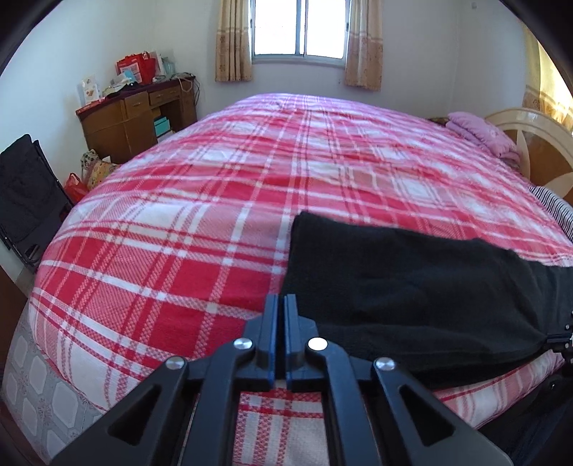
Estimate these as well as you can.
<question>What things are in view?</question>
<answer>Bed, plaid bedding, dark cloth, pillow, wooden cabinet, window, curtains, folded chair, black gripper</answer>
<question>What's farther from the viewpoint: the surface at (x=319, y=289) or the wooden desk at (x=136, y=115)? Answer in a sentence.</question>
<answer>It's the wooden desk at (x=136, y=115).</answer>
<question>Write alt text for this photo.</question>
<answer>A dark garment lies on a large bed with red and white plaid bedding in a bright bedroom.</answer>
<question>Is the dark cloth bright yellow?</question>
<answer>No, it's black or very dark.</answer>
